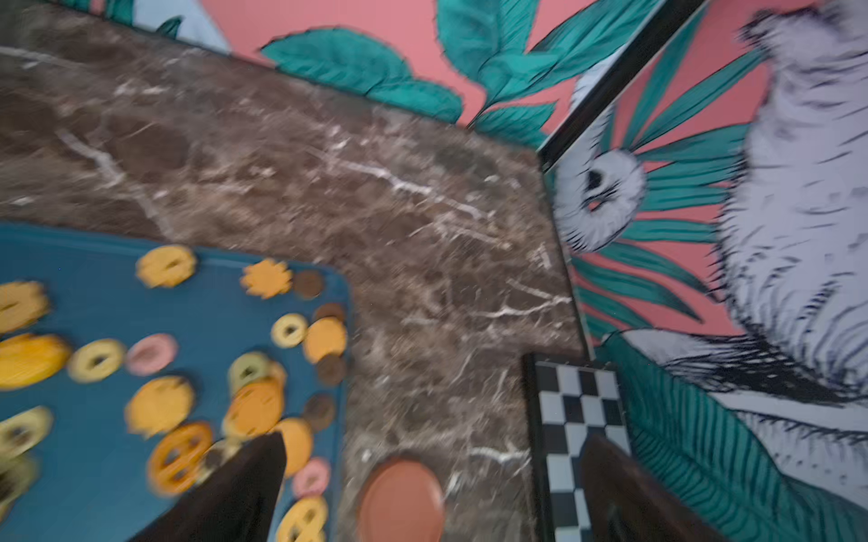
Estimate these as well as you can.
gripper advance to level with the blue tray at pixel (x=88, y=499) ... 2.6 in
the brown lid at pixel (x=402, y=512) position wrt fingertips ... 1.0 in left; 8.4 in down; 3.8 in forward
the checkerboard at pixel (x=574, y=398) separation from fingertips ... 13.6 in
the blue tray side relative to gripper (left/right) ... left
